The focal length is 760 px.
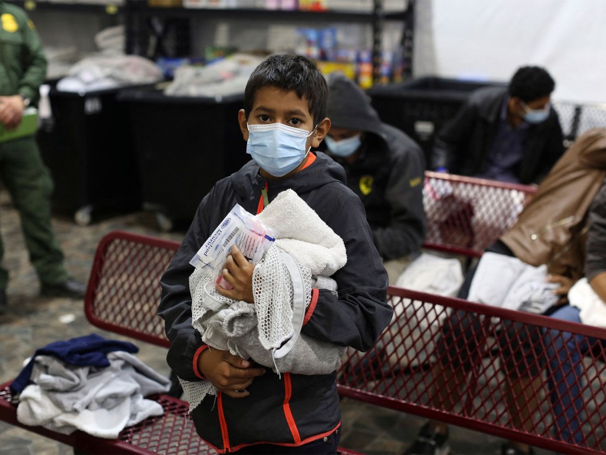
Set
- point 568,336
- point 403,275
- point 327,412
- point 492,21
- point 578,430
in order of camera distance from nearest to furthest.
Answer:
point 327,412, point 578,430, point 568,336, point 403,275, point 492,21

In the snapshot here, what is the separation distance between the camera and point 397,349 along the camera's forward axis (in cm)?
270

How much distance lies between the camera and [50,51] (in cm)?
724

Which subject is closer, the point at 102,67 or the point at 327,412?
the point at 327,412

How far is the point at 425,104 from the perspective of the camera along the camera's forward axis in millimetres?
5366

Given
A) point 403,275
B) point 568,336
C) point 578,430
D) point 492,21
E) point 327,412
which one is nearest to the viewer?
point 327,412

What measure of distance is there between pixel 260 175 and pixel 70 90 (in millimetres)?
4110

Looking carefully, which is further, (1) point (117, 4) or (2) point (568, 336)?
(1) point (117, 4)

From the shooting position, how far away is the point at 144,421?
2480mm

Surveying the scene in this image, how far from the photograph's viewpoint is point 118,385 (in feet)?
8.06

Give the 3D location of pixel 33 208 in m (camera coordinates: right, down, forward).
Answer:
(-1.54, -0.11, 4.32)

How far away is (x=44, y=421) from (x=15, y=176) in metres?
2.22

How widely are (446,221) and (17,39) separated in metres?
2.49

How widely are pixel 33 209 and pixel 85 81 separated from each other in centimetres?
175

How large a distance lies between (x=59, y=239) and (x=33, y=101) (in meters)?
1.42

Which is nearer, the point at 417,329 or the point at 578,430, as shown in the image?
the point at 578,430

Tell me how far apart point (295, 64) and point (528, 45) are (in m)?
4.42

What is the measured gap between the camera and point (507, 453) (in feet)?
9.61

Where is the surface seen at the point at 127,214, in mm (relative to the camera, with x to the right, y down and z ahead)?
(-1428, -105, 6142)

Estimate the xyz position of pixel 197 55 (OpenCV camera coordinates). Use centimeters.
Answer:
(-100, -164, 722)

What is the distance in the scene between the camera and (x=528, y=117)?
421cm

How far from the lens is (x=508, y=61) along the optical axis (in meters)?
5.79

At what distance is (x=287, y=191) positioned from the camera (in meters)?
1.68
